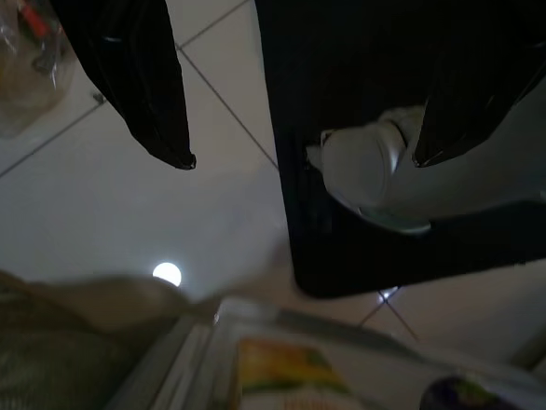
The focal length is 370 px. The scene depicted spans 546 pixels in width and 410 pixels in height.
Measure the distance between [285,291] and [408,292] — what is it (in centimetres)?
23.9

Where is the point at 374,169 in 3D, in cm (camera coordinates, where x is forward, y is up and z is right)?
(31.4, 3.1, 8.6)

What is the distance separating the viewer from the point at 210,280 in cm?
67.2

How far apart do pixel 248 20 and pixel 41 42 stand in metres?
0.348

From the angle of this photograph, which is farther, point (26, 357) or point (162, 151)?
point (26, 357)

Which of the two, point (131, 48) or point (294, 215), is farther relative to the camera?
point (294, 215)

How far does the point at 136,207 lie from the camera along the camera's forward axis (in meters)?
0.663

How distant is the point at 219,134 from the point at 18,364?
1.489ft

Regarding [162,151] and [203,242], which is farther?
[203,242]

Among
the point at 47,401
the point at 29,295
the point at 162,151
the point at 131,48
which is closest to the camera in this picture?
the point at 131,48

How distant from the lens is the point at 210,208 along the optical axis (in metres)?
0.675

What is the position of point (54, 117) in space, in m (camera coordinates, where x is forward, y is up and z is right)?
(0.640, 0.153, -0.385)

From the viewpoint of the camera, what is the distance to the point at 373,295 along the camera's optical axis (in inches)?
27.45

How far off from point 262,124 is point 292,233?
208 mm

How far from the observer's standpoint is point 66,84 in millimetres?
641

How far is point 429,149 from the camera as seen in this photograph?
0.357ft

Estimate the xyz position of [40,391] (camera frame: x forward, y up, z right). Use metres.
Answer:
(0.337, -0.174, -0.216)

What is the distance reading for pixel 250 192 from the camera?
2.239ft

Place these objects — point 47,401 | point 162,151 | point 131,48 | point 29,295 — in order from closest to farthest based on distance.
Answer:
point 131,48 → point 162,151 → point 47,401 → point 29,295

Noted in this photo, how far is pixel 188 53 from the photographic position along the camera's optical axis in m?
0.661

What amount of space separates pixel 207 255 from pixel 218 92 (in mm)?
298

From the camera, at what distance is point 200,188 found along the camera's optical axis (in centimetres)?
67.3

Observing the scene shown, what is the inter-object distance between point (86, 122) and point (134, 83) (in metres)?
0.664
